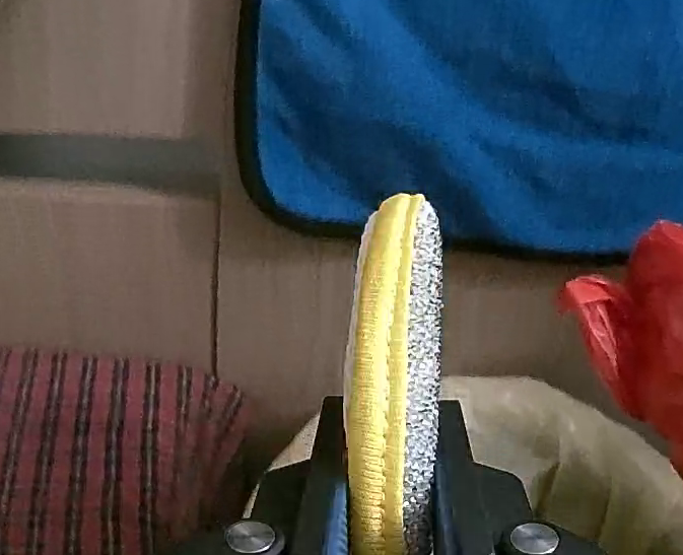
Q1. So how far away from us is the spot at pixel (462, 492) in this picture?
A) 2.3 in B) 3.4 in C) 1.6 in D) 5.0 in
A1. B

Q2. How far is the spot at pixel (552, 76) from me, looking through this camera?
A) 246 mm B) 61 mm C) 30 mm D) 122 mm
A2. A

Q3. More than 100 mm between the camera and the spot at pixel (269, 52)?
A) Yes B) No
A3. A

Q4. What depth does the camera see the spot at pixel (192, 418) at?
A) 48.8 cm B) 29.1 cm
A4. B

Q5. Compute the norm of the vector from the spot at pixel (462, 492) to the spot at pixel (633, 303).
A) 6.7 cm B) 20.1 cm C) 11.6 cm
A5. C

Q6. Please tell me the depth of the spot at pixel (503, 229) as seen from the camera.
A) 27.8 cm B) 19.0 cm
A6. A

